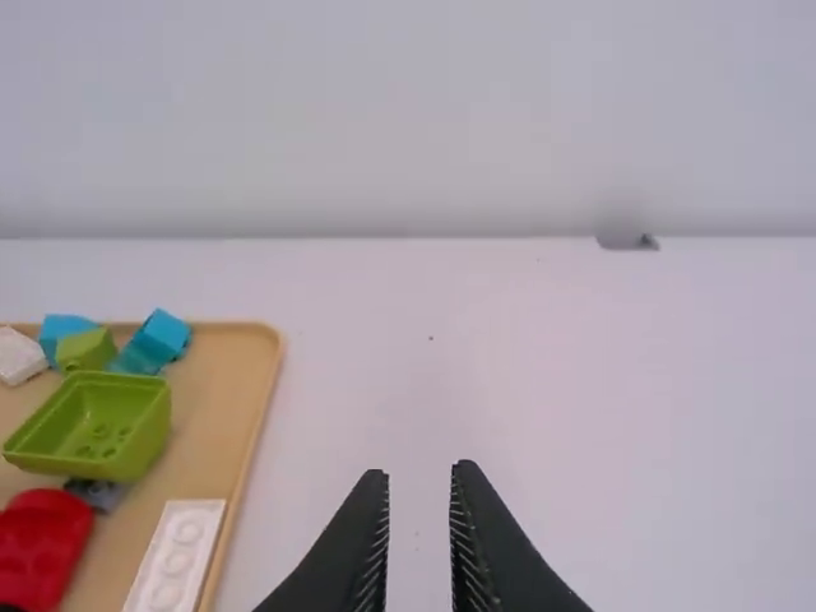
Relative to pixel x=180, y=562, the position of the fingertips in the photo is higher.
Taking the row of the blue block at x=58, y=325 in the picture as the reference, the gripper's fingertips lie below it.
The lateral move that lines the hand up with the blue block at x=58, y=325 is 267 mm to the left.
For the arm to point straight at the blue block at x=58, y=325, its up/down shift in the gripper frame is 98 mm down.
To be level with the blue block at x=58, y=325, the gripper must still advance 252 mm.
